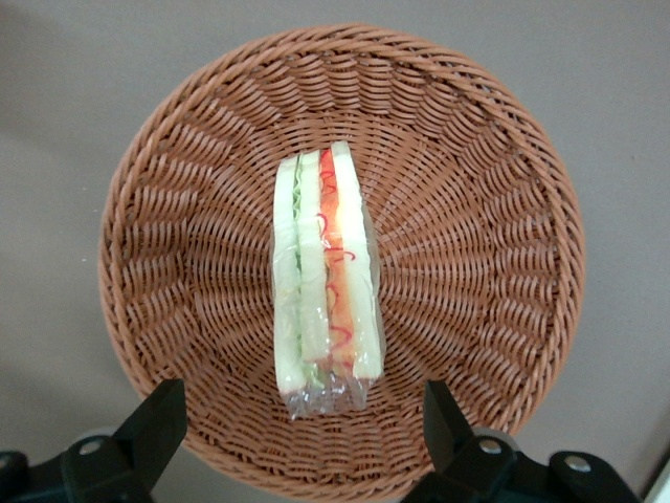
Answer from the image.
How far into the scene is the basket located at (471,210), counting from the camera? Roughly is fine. ~28 cm.
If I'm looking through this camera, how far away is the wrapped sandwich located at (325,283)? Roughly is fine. ~19 cm.
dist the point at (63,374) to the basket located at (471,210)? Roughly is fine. ~33 cm.
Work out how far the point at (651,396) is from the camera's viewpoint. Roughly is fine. ~31 cm.
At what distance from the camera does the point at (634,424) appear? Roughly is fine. ~31 cm.
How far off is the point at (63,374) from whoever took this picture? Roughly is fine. ~31 cm.
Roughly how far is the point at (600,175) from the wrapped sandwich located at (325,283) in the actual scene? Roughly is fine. ~22 cm.
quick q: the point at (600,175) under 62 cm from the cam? Yes.
